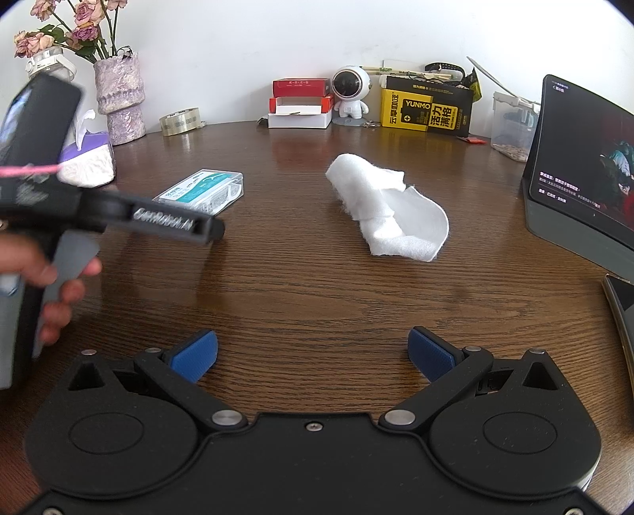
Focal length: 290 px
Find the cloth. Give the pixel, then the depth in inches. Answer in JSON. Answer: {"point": [388, 214], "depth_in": 7.7}
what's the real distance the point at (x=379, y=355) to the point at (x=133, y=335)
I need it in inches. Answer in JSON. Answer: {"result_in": 5.5}
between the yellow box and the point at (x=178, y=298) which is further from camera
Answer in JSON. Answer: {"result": "yellow box"}
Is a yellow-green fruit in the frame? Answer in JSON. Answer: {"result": false}
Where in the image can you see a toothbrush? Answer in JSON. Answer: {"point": null}
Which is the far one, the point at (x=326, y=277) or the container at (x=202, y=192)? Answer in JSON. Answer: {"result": "container at (x=202, y=192)"}
